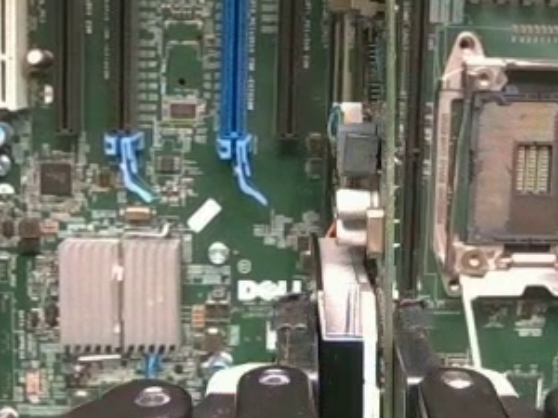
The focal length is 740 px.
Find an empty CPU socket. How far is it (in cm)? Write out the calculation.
Pixel: (534, 156)
Endpoints: (526, 239), (535, 84)
Size in the image = sqrt((535 - 526)^2 + (239 - 84)^2) = 155 px
Physical size: about 6.1 cm
Depth = focal length * physical size / size in the image = 740 * 6.1 / 155 = 29.1 cm
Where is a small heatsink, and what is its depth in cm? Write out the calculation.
Pixel: (121, 290)
Endpoints: (60, 292), (181, 292)
Size in the image = 181 - 60 = 121 px
Physical size: about 4.4 cm
Depth = focal length * physical size / size in the image = 740 * 4.4 / 121 = 26.9 cm
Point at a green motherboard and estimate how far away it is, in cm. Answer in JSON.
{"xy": [183, 123], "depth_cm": 27.6}
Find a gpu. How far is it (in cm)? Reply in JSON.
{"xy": [346, 363], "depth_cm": 12.9}
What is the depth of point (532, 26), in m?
0.281
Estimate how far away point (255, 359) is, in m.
0.285
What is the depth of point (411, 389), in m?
0.113
